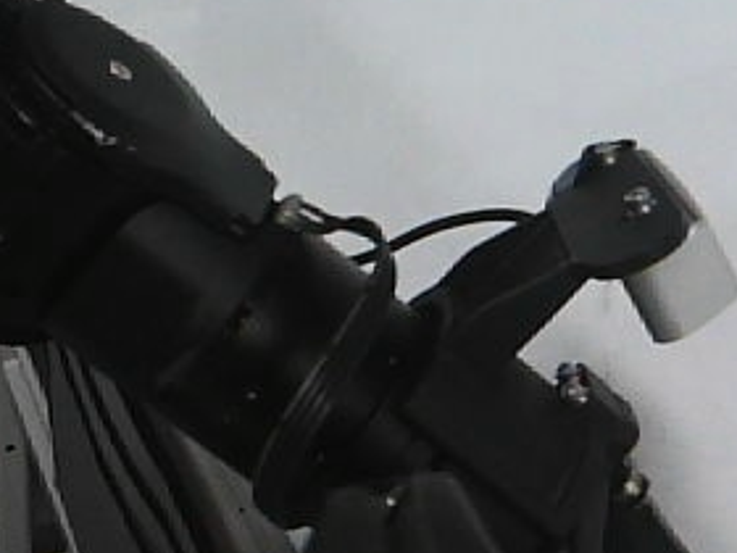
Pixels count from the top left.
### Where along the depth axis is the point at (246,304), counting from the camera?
Roughly 27.8 cm from the viewpoint.

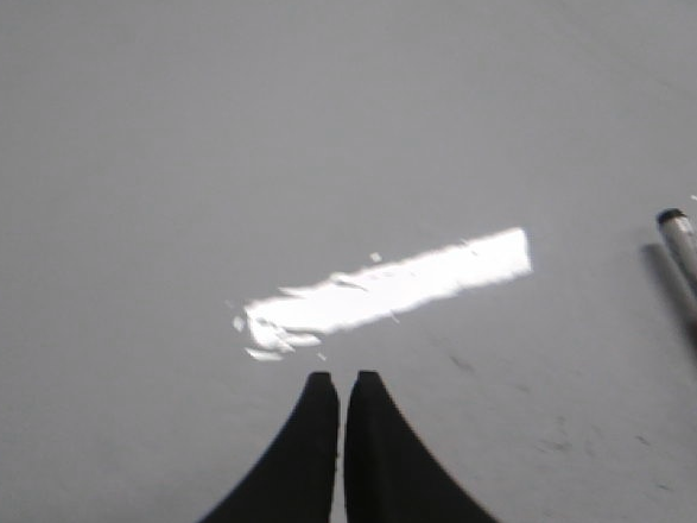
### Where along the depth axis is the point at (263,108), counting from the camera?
Roughly 33.3 cm from the viewpoint.

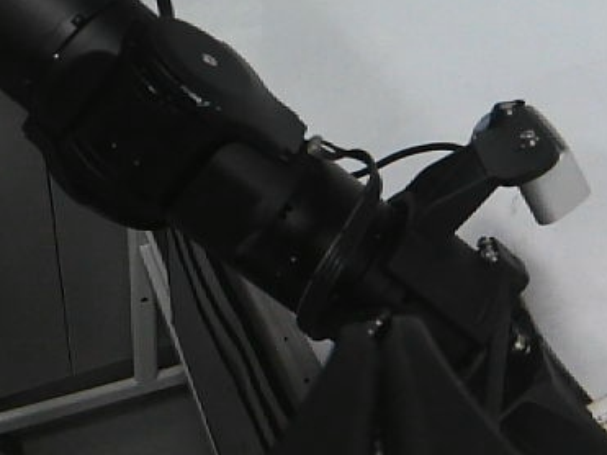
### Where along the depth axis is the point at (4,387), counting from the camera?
Roughly 137.9 cm from the viewpoint.

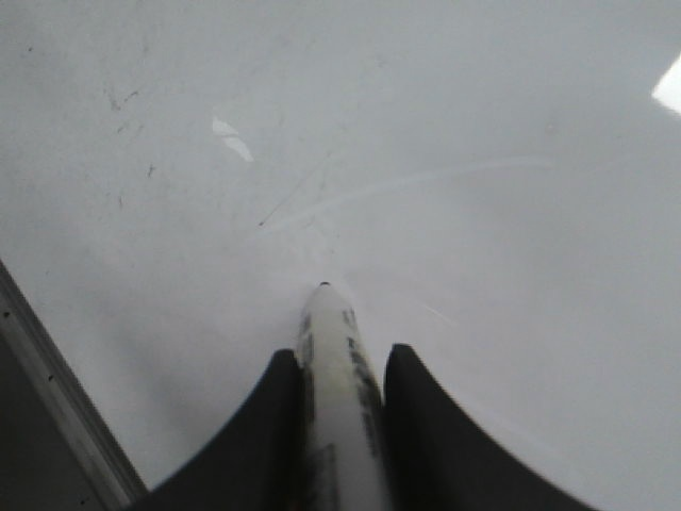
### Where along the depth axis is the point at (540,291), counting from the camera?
Roughly 17.0 cm from the viewpoint.

